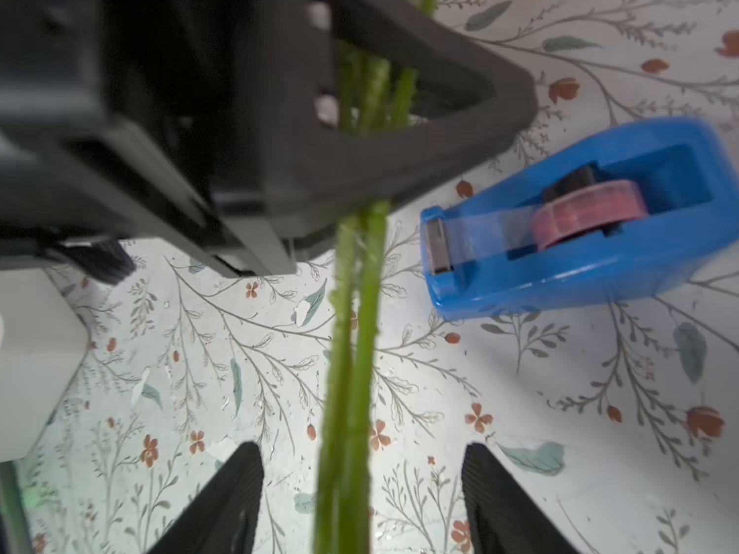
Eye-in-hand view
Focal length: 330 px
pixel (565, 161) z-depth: 13.6 cm
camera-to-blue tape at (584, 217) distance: 12.5 cm
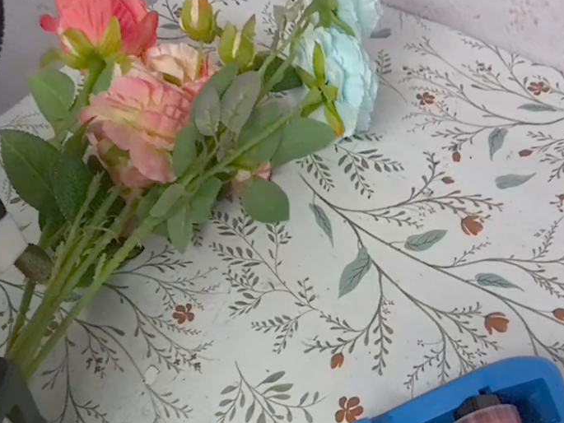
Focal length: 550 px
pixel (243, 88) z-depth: 38.4 cm
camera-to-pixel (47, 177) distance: 36.8 cm
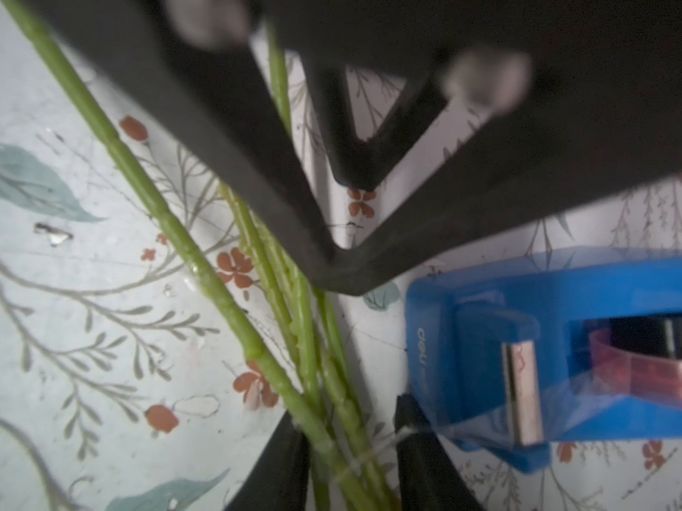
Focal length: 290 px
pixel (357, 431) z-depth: 10.2 cm
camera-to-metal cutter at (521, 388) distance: 7.2 cm
